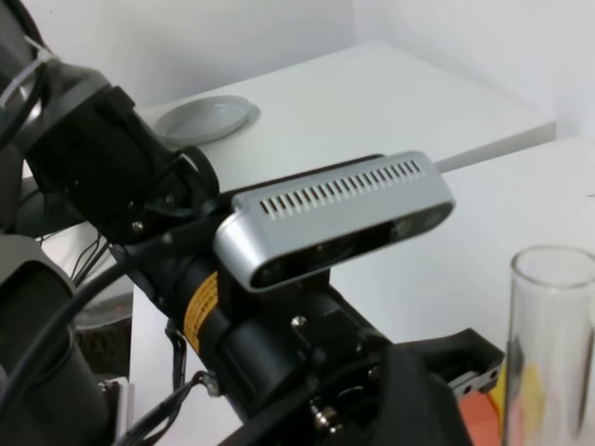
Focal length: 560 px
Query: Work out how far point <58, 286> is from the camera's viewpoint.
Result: 42.9 centimetres
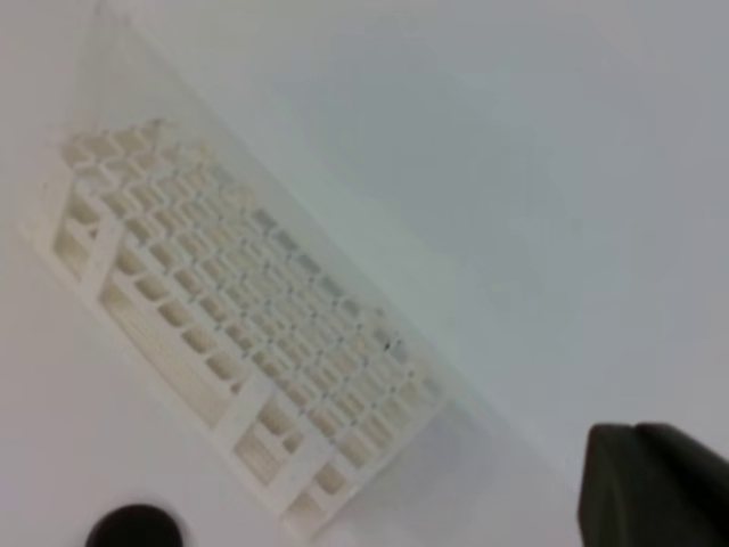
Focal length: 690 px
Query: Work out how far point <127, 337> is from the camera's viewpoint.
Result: 36.5 centimetres
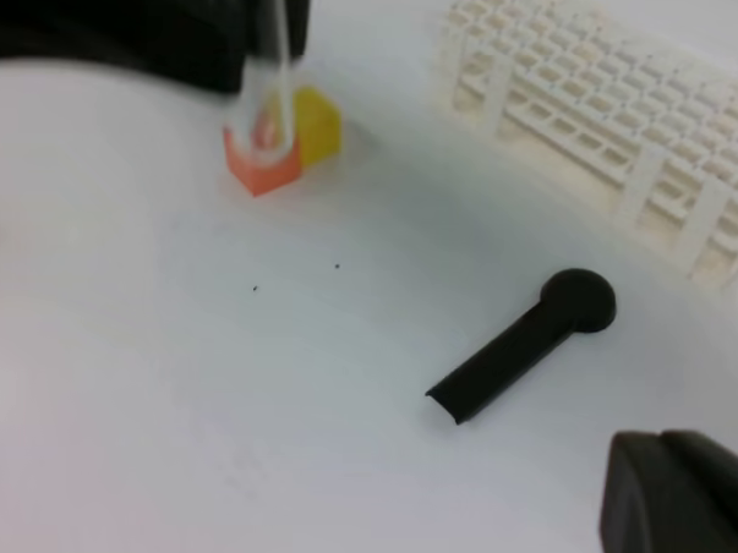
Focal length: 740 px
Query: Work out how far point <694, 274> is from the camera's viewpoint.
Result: 44.0 centimetres
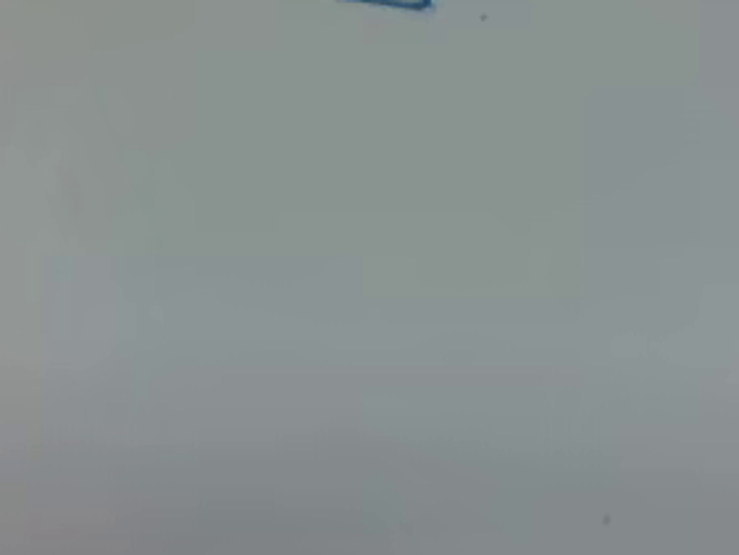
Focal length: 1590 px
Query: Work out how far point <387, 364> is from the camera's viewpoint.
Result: 30.4 centimetres
